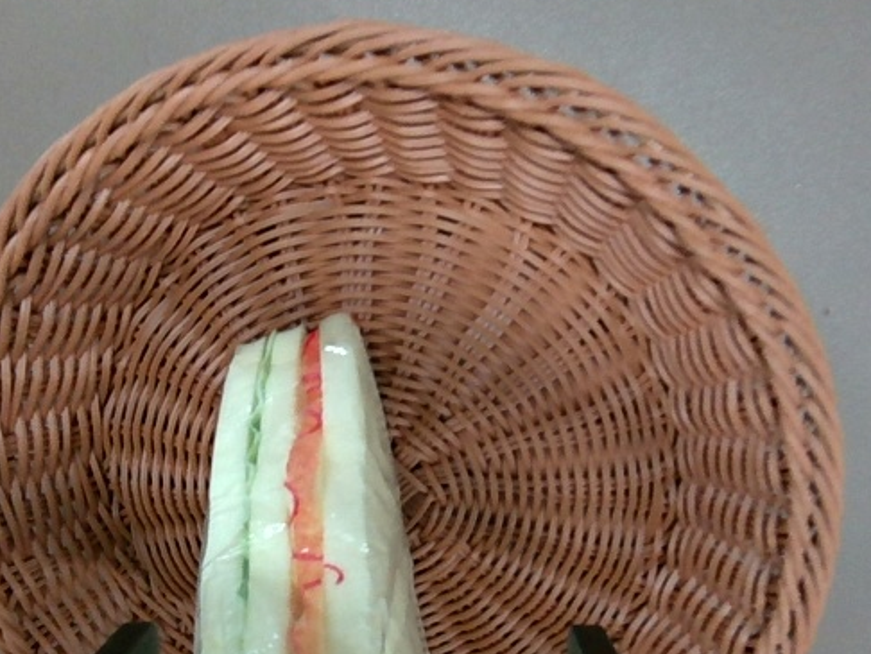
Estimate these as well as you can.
Approaching the reddish-brown woven basket located at 597,330: gripper up or down in frame? -> up
The reddish-brown woven basket located at 597,330 fixed: must the gripper move left to align with it? -> no
Tell me: which way should the gripper move sideways to line up with the sandwich located at 300,513, left or right? -> left
In the image, is the reddish-brown woven basket located at 597,330 up or down from the sandwich located at 300,513? -> up
